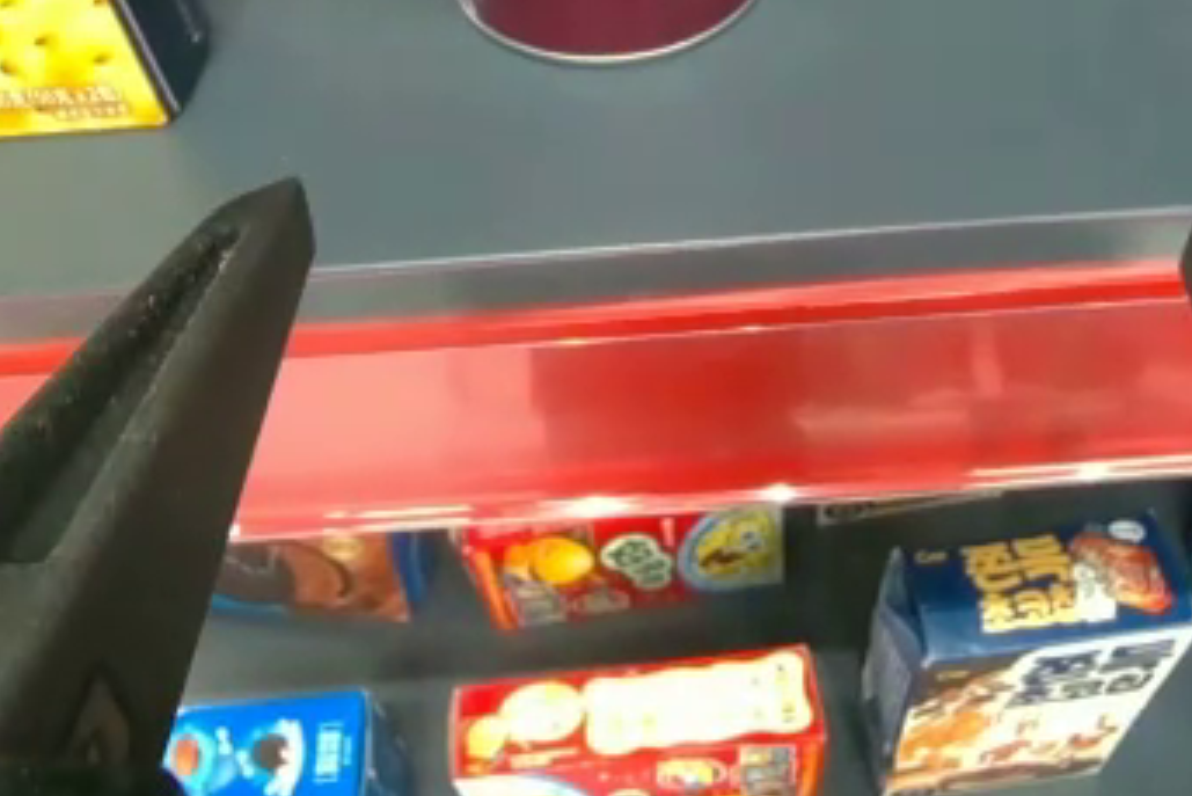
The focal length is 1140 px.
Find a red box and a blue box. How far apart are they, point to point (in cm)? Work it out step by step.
Red box: at (682, 738), depth ≈ 45.3 cm
Blue box: at (290, 766), depth ≈ 44.5 cm
Difference in the image plane ≈ 15.5 cm
Depth difference = 45.3 − 44.5 = 0.8 cm
Distance = √(difference in the image plane² + depth difference²) = √(15.5² + 0.8²) = 15.5 cm
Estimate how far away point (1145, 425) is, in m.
0.215
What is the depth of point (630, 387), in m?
0.207
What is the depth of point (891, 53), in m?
0.228
